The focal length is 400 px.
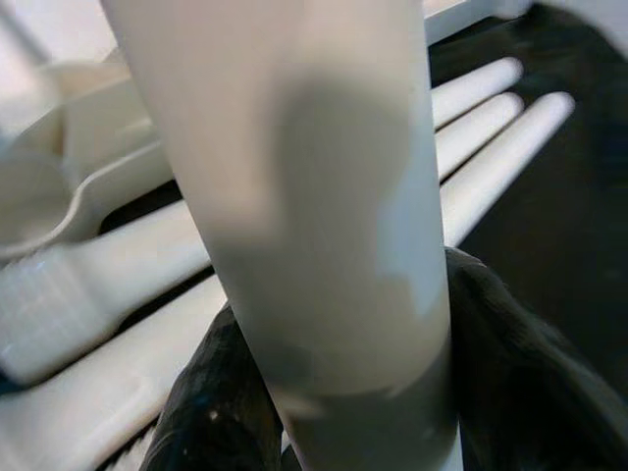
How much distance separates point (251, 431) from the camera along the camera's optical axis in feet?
0.199

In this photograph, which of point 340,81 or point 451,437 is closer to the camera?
point 340,81

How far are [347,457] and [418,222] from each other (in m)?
0.044

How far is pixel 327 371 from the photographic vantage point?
6.0cm

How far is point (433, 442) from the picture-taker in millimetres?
70

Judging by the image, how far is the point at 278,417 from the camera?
2.80 inches

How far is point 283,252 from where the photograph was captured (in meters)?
0.055

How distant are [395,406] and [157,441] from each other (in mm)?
36

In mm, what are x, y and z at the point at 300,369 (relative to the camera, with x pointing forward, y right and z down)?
(61, -2, 21)

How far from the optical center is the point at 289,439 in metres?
0.076

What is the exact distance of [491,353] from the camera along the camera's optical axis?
6.1cm

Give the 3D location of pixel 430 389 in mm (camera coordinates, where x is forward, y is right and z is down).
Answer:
(66, 19, 26)

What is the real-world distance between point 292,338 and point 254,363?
0.037 ft

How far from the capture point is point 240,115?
0.167 feet

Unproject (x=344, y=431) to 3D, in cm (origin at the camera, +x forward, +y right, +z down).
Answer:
(6.6, 0.5, 3.3)

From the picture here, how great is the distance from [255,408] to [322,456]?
0.018 metres

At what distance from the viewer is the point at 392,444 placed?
0.221ft

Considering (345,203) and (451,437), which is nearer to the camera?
(345,203)
